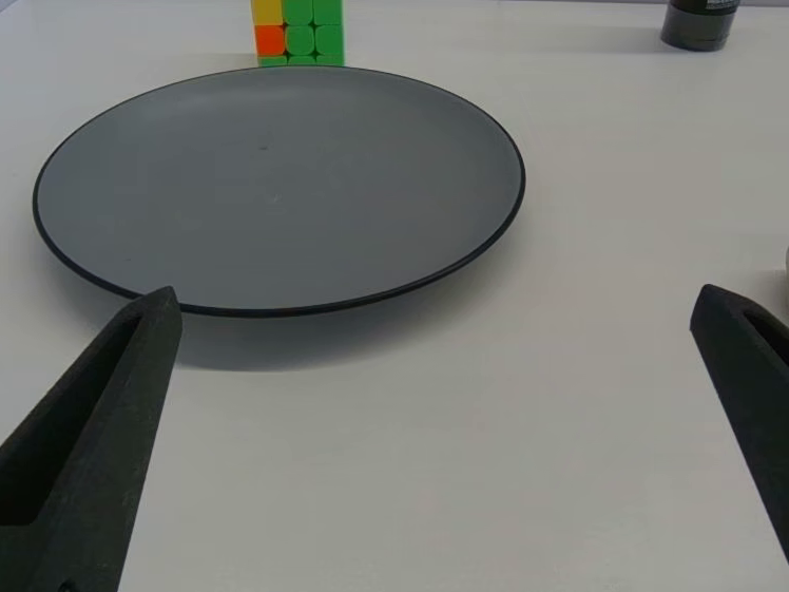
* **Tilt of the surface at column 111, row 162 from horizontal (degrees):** 22
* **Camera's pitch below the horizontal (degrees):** 39
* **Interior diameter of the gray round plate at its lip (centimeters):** 20.7
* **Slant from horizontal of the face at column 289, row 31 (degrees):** 90
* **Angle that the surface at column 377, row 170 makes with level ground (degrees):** 3
